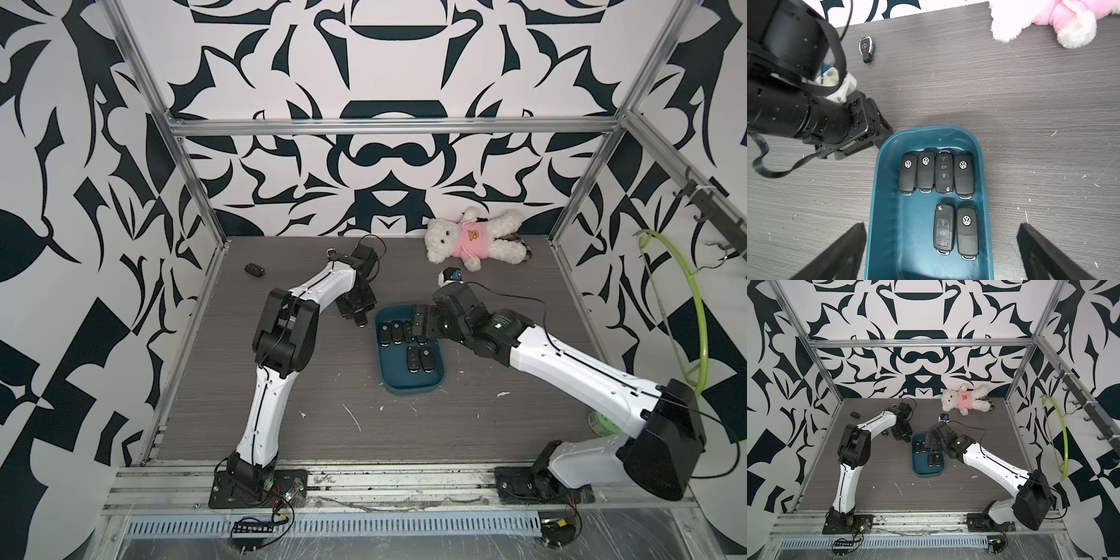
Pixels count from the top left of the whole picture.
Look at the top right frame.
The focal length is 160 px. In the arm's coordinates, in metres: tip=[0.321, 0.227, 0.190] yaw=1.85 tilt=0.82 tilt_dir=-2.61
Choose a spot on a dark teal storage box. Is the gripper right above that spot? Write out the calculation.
Dark teal storage box: pixel (879, 194)
Going straight down, the gripper lands at: (974, 210)
Gap right in the picture ≈ -0.142 m
Gap up in the picture ≈ 0.020 m
Picture right, in the arm's axes = (cos(yaw), sin(yaw)) = (cos(1.85), sin(1.85)) = (-0.276, 0.961)
Picture up, in the arm's axes = (-sin(yaw), cos(yaw)) = (-0.961, -0.276)
Move = gap right × picture right + gap up × picture up = -0.142 × (-0.276, 0.961) + 0.020 × (-0.961, -0.276) = (0.020, -0.142) m
New position = tip + move = (0.321, 0.227) + (0.020, -0.142) = (0.341, 0.085) m
Distance to move = √(0.020² + (-0.142)²) = 0.143 m
Lined up (within 0.02 m)? 0.143 ≥ 0.02, so no
